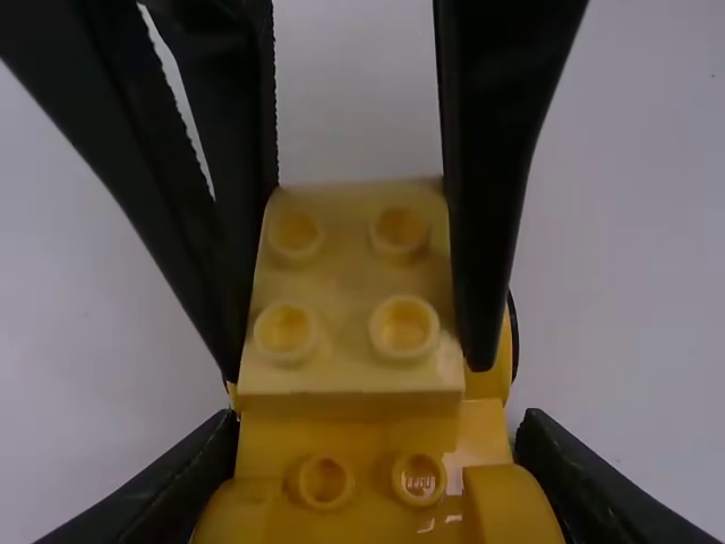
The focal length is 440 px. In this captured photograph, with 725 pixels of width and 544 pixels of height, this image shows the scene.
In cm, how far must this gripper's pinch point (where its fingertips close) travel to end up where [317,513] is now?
2.3

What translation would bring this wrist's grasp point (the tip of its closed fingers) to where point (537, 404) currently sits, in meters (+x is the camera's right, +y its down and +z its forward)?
(0.039, -0.004, 0.009)

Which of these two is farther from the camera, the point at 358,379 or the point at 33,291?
the point at 33,291

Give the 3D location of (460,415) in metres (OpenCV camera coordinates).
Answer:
(0.017, 0.026, 0.083)

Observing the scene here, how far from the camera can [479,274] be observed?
6.2cm

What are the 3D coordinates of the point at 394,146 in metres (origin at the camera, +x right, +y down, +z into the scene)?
(0.008, -0.045, 0.152)

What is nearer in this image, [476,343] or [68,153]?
[476,343]

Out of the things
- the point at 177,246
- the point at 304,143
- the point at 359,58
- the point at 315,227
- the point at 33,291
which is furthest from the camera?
the point at 359,58

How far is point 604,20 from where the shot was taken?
18.7 cm

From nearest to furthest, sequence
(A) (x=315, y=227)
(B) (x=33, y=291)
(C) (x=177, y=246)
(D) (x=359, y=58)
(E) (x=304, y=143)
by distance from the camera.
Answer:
(C) (x=177, y=246) < (A) (x=315, y=227) < (B) (x=33, y=291) < (E) (x=304, y=143) < (D) (x=359, y=58)

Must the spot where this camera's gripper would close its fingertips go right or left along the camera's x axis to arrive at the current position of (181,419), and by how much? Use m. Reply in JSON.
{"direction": "left", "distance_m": 0.047}

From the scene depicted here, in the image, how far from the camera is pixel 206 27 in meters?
0.084

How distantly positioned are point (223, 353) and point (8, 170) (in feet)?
0.449

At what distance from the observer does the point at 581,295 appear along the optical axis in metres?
0.120

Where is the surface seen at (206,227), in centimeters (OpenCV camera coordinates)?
(-2.3, -0.7, 6.2)

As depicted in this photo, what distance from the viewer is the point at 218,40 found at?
85 millimetres

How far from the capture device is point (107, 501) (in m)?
0.059

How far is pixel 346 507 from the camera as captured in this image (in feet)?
0.249

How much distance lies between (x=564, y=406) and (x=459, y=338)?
0.153 feet

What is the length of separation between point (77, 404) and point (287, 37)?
6.34 inches

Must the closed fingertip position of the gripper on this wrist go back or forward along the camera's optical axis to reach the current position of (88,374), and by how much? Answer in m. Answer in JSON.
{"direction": "forward", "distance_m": 0.019}

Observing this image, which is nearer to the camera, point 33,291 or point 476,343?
point 476,343

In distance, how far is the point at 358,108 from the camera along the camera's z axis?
16.3cm

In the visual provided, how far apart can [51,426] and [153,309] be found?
0.036 metres

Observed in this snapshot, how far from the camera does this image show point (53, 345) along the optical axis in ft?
0.388

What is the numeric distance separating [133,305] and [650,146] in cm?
17.1

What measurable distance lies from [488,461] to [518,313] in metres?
0.049
